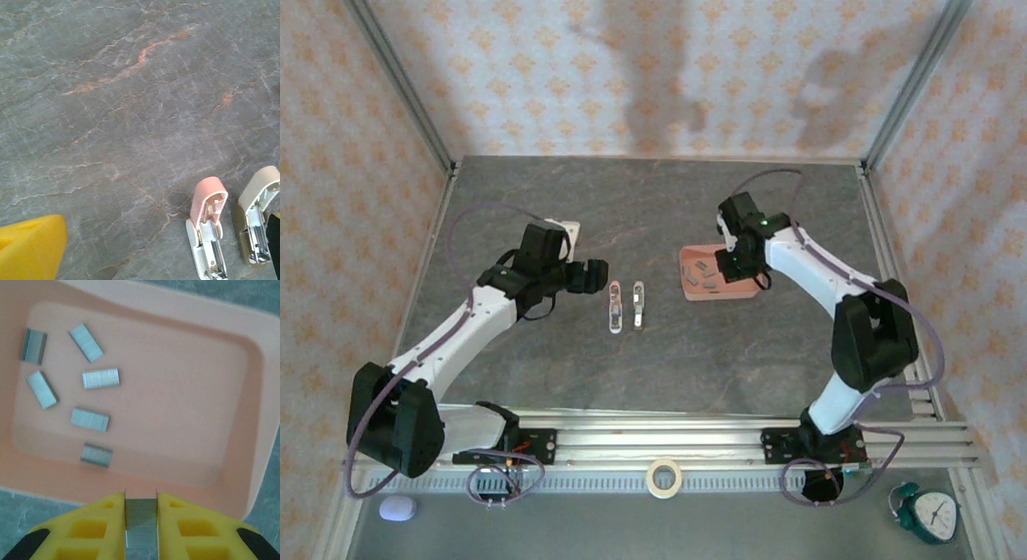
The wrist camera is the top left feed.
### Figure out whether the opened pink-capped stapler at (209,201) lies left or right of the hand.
Right.

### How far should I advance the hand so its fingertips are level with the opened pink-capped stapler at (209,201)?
7.2 cm.

